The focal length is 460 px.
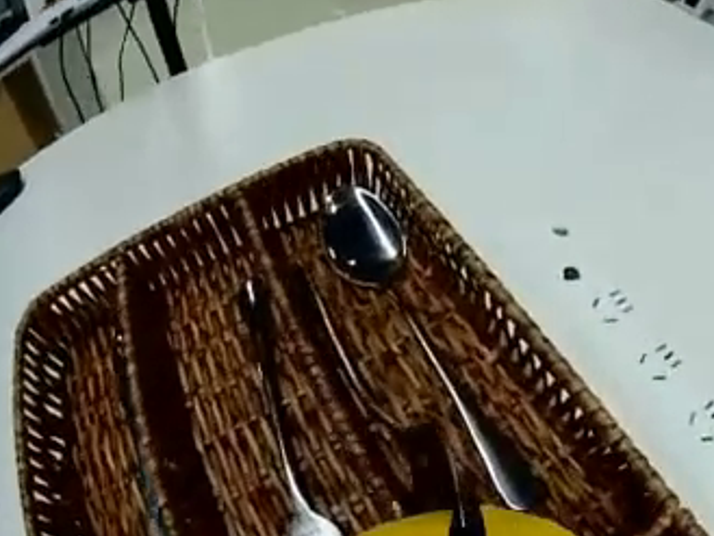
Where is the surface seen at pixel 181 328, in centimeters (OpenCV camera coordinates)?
(-10.7, 3.4, 26.1)

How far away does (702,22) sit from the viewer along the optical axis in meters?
0.511

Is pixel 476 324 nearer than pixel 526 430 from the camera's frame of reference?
No

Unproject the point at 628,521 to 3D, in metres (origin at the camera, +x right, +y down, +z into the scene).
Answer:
(0.106, 0.104, 0.141)

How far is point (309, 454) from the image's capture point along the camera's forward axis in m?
0.198

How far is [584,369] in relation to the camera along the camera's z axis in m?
0.202

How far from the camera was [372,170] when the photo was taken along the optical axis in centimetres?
26.9

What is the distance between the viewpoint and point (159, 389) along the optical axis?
21.6 cm

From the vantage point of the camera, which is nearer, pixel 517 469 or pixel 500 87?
pixel 517 469

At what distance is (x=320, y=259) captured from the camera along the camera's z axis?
0.888 ft

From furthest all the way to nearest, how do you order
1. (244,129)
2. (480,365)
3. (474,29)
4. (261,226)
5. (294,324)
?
(474,29)
(244,129)
(261,226)
(294,324)
(480,365)

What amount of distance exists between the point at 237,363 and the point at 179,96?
391 mm

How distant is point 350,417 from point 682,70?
52.0cm

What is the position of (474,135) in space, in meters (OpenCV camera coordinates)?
(0.088, -0.105, 0.341)

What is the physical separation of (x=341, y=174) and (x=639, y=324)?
19.4 centimetres

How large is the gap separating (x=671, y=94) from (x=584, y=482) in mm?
406

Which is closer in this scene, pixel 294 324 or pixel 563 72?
pixel 294 324

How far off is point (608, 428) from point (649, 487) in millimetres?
27

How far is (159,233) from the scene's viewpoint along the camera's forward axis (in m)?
0.255

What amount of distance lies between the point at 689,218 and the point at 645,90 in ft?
0.644

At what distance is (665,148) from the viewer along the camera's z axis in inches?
12.05

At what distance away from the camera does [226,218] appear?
0.885 ft

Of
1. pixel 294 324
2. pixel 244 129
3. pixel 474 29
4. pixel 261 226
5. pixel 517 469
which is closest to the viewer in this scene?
pixel 517 469
